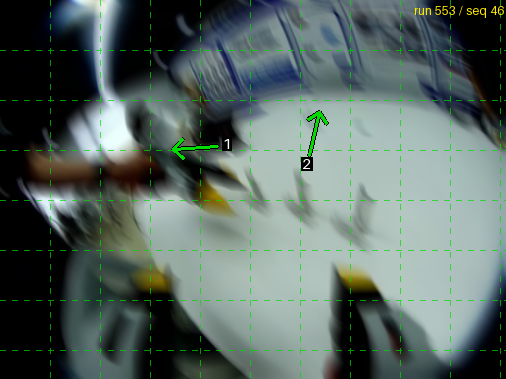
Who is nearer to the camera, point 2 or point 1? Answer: Point 1
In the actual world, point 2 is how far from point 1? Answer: About 64.1 centimetres
